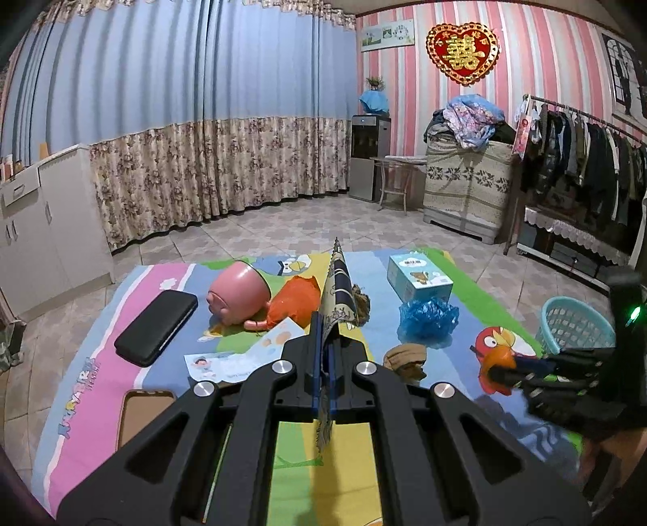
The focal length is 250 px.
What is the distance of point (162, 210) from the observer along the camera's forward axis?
183.9 cm

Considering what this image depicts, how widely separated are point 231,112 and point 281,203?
1154mm

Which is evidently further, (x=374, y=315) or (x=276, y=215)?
(x=276, y=215)

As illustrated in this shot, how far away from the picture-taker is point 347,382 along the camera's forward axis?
0.075 meters

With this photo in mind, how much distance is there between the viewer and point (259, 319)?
334 mm

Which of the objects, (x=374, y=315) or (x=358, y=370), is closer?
(x=358, y=370)

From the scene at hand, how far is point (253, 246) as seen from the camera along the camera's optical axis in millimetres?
1726

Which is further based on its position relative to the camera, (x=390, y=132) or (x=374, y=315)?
(x=390, y=132)

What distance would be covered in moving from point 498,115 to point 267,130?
7.232 feet

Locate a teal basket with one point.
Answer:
(574, 324)

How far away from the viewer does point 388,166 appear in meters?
2.546

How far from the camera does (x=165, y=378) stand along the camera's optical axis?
229 mm

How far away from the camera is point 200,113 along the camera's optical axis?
5.617 feet

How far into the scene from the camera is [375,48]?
7.393 ft

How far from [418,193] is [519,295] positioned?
1.610 metres

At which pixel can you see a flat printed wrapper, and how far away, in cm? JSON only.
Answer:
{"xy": [339, 283], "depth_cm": 10.9}

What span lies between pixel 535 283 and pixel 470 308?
4.923ft

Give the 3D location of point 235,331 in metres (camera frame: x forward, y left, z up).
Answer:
(0.316, 0.119, -0.101)

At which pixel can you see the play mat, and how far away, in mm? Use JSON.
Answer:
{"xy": [170, 283], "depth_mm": 409}

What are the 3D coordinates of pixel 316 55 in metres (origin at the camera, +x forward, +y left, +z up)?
(2.136, 0.083, 2.266)
